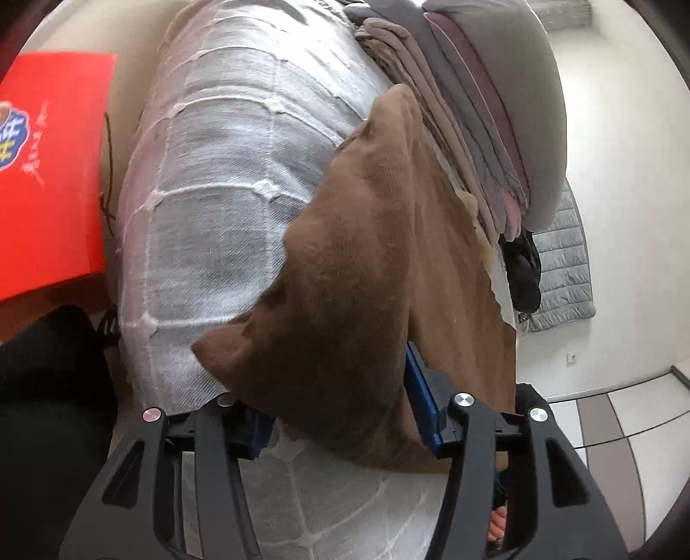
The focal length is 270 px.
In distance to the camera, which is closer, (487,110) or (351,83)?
(351,83)

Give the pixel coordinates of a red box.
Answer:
(51,172)

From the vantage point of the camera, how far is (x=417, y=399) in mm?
87

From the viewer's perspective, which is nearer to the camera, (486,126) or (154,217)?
(154,217)

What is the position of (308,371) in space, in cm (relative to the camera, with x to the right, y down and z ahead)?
(-1.1, 2.8, 8.1)

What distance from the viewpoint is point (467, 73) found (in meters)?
0.46

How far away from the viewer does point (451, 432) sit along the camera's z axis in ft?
0.22

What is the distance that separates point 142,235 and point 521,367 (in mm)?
2386

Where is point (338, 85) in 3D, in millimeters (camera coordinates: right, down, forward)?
(-6, -224, 241)

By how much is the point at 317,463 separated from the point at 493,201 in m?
0.91

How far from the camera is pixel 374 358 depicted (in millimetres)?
84

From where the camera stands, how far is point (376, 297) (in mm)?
81

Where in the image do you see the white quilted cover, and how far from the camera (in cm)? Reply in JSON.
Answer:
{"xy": [207, 206], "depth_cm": 12.2}

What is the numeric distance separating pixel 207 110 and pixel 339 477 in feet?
0.81

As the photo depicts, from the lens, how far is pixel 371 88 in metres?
0.36

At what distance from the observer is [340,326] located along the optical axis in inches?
3.12

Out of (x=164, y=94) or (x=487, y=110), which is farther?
(x=487, y=110)

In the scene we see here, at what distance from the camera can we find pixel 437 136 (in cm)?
60.8

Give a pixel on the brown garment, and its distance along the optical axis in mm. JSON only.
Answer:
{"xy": [354, 275], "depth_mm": 80}

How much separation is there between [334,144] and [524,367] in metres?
2.29
